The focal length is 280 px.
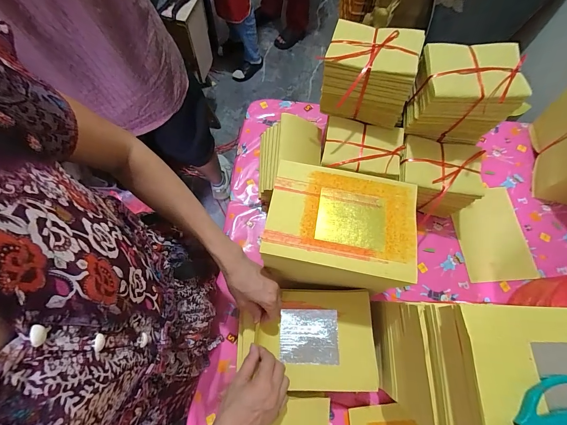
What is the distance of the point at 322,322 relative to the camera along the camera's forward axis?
0.51m

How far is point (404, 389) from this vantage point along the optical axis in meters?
0.44

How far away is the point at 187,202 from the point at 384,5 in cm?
138.8

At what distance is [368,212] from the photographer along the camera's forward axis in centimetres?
43.6

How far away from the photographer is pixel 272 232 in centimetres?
41.2

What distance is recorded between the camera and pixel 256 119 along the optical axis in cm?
75.2

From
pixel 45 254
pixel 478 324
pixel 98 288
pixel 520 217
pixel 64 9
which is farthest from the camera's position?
pixel 520 217

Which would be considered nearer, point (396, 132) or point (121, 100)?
point (396, 132)

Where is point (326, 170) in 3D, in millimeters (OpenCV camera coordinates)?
(70, -69, 457)

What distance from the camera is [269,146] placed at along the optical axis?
628 millimetres

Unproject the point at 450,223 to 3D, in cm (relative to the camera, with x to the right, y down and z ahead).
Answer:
(39.8, 2.7, 65.9)

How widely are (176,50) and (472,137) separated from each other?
0.82 m

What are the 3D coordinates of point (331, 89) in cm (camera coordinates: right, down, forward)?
(9.4, -24.3, 54.6)

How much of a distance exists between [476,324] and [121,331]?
1.129ft

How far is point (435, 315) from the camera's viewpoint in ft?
1.13

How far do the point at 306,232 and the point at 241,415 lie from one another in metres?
0.26

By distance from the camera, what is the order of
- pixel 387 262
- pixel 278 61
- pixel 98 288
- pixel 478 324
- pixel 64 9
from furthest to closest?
pixel 278 61 → pixel 64 9 → pixel 387 262 → pixel 478 324 → pixel 98 288

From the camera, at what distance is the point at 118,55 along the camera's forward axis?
2.071ft

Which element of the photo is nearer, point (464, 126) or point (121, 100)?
point (464, 126)

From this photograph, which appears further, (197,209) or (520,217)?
(520,217)

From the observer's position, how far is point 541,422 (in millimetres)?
245

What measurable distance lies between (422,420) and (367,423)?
18.2 cm

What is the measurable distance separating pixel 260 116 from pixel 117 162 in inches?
18.43
